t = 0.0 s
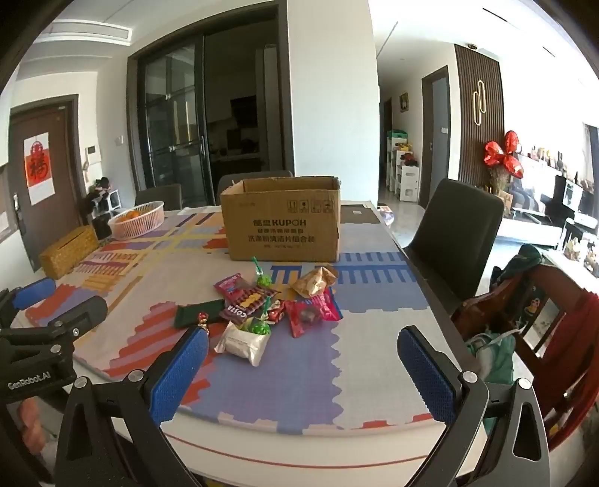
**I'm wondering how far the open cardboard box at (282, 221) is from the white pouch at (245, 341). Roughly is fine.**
About 240 millimetres.

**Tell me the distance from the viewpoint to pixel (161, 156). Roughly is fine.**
About 1684 millimetres.

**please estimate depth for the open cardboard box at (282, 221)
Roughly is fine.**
About 431 millimetres.

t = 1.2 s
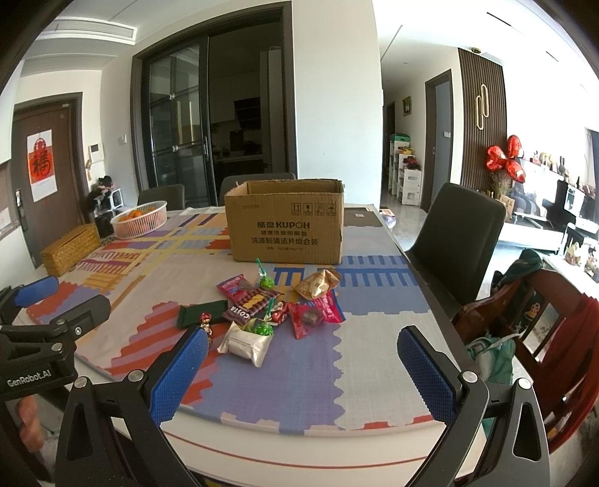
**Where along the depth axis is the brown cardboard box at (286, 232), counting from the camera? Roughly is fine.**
About 445 millimetres.

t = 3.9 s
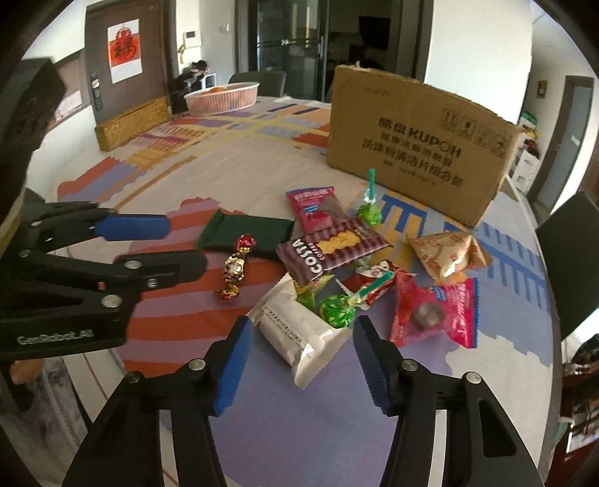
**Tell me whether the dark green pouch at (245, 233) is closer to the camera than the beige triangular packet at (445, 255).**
Nope.

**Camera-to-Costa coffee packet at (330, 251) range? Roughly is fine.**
About 183 millimetres.

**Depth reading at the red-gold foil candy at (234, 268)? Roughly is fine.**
About 173 millimetres.

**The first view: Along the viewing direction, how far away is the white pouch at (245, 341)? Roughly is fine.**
About 265 millimetres.

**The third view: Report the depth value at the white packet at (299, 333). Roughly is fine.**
About 133 millimetres.

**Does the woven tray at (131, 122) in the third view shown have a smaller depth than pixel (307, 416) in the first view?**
Nope.

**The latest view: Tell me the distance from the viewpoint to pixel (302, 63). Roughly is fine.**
About 1309 millimetres.

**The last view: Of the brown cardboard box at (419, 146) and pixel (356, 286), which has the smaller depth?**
Pixel (356, 286).

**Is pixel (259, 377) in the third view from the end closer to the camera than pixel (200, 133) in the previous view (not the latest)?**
Yep.

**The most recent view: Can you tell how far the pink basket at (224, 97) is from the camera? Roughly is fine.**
About 529 millimetres.

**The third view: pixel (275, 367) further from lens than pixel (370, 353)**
Yep.

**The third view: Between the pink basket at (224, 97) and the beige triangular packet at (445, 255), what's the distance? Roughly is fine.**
About 685 millimetres.

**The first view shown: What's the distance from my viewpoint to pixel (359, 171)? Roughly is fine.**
About 1506 millimetres.

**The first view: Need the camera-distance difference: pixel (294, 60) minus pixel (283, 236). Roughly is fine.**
About 689 millimetres.

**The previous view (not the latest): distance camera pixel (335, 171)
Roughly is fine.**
About 1522 millimetres.

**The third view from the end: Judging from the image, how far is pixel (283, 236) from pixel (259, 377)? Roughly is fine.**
About 274 millimetres.

